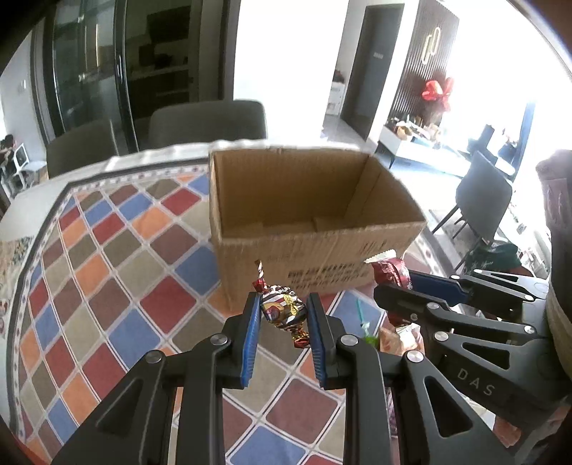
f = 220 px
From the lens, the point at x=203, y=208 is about 0.39 m away.
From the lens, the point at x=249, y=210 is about 0.33 m away.
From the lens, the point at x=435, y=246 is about 0.40 m away.
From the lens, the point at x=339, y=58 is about 2.61 m away.
